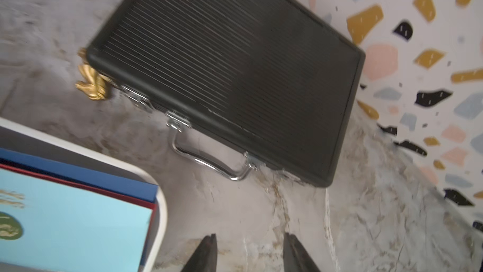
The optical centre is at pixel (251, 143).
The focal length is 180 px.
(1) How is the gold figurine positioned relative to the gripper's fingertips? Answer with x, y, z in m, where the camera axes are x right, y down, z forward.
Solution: [-0.181, -0.110, 0.113]
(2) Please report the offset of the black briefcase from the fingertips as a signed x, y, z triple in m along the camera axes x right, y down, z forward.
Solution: [-0.033, -0.142, 0.107]
